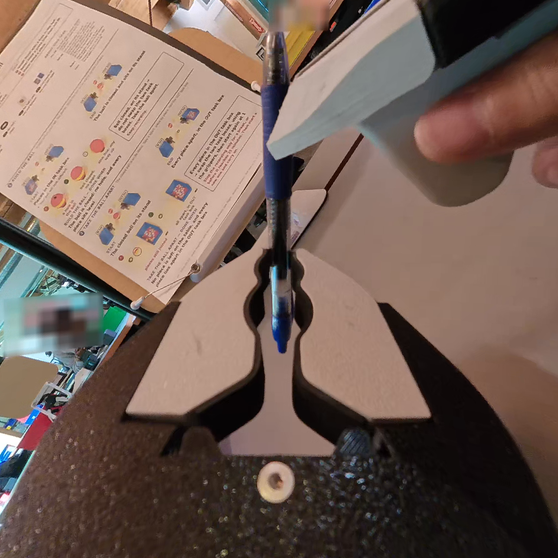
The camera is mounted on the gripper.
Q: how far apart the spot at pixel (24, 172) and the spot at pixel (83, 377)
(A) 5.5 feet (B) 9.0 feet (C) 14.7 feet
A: (A) 5.5 feet
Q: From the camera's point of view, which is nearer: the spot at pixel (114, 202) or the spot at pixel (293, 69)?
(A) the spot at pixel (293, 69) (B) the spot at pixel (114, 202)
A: (B) the spot at pixel (114, 202)
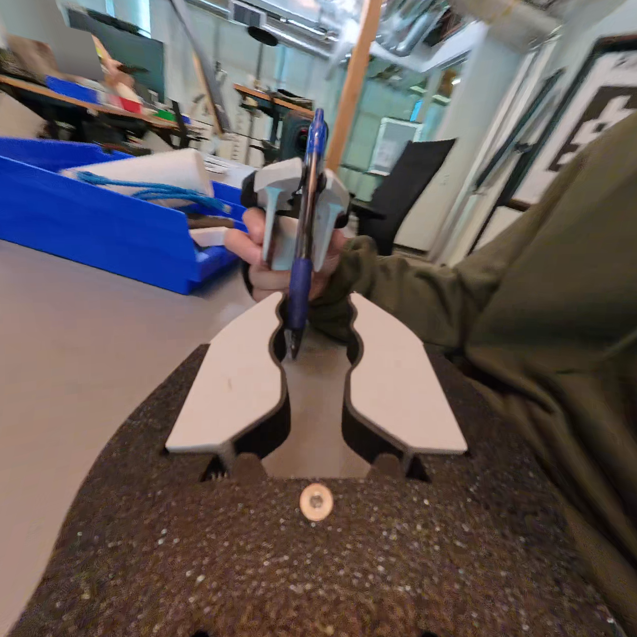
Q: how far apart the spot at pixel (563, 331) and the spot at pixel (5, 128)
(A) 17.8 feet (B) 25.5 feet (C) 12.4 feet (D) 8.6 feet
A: (C) 12.4 feet
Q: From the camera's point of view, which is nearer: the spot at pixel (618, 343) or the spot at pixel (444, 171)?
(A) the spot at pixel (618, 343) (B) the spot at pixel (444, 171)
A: (A) the spot at pixel (618, 343)
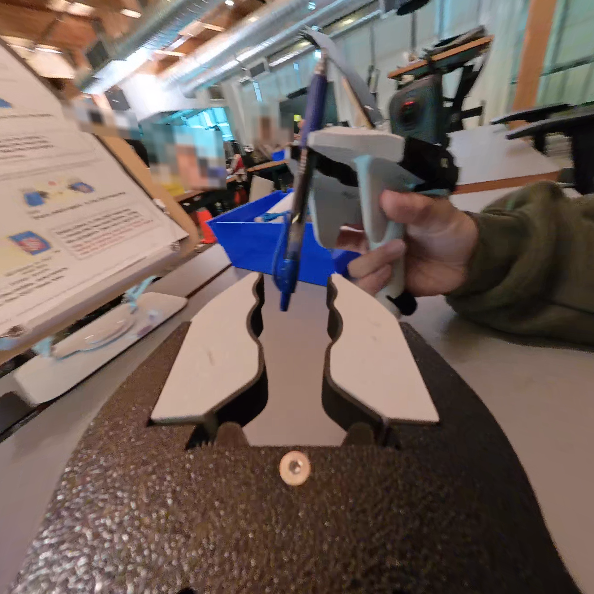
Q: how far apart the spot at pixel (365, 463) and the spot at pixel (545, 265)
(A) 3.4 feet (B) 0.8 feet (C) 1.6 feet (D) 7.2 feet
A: (B) 0.8 feet
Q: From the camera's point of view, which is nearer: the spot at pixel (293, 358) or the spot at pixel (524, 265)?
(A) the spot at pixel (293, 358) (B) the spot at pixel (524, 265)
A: (B) the spot at pixel (524, 265)
